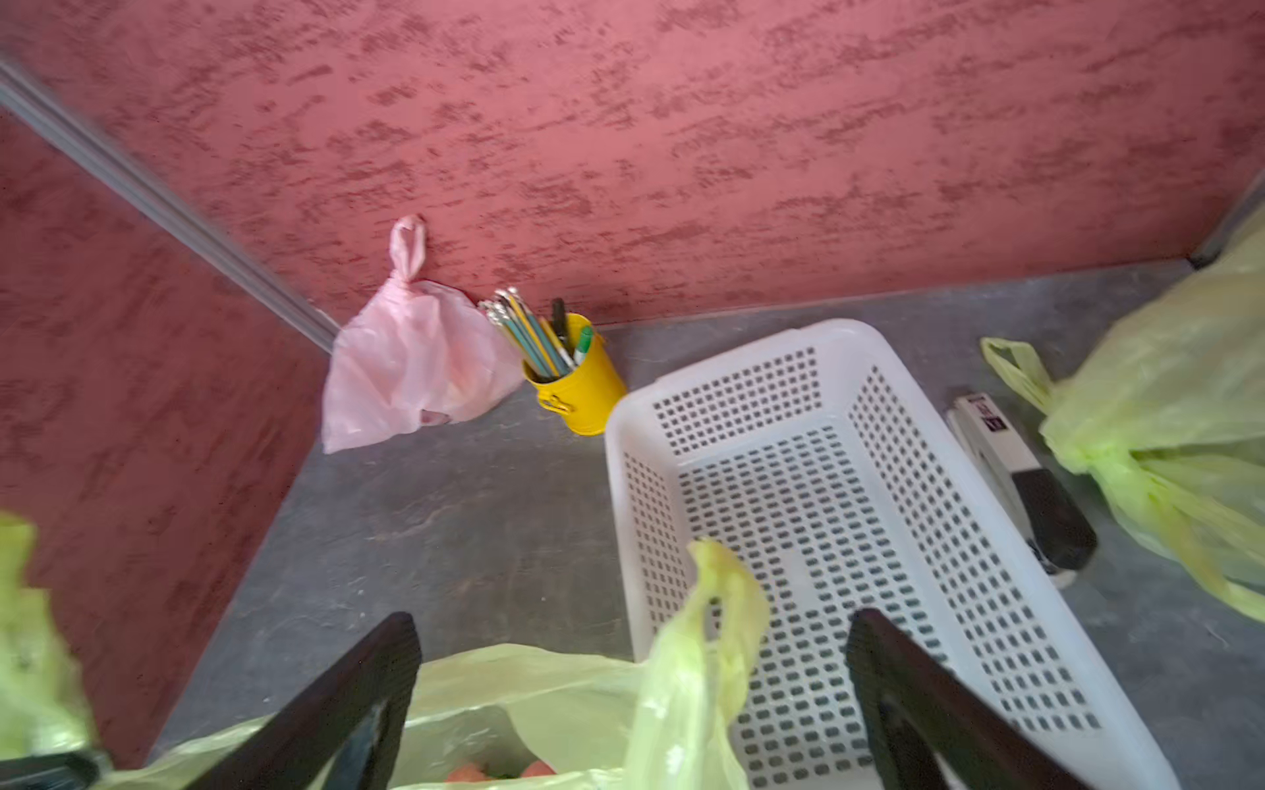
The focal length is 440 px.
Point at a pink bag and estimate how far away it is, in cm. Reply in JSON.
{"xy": [423, 366], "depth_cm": 54.5}
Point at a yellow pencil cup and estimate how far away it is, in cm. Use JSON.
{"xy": [586, 393], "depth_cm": 50.9}
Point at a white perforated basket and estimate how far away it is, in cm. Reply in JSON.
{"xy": [788, 451], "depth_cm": 46.9}
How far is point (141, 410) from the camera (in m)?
0.589
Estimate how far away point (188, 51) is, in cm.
44.3
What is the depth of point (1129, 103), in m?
0.359
